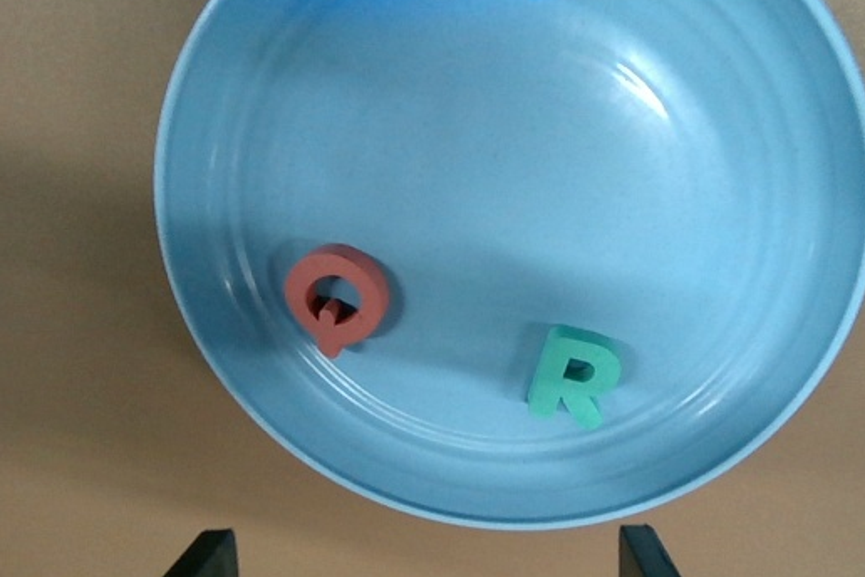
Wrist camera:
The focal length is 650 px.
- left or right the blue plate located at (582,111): right
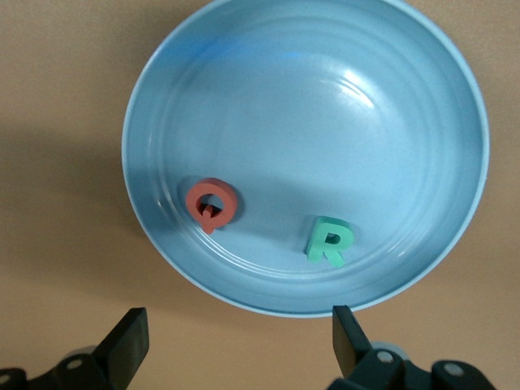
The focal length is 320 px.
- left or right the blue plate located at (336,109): right
